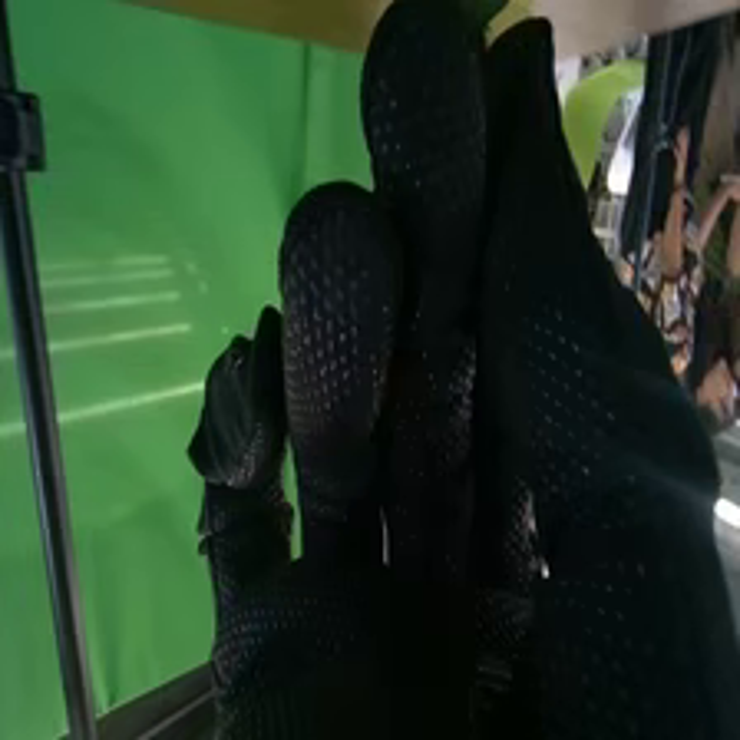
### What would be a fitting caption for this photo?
Dotted black fingers reach up in front of a bright green screen.

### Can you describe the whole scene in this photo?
Large black fingers with a pattern of small light dots fill the middle of the view. Behind them on the left is a bright green backdrop with a dark pole in front of it. On the right, the background is cluttered, and people appear to be upside down or tilted.

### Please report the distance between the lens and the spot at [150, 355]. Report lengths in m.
Roughly 1.042 m from the viewpoint.

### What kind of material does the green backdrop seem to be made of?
It seems to be made of fabric, with visible folds and creases.

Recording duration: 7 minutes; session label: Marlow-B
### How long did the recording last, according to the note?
The recording lasted 7 minutes.

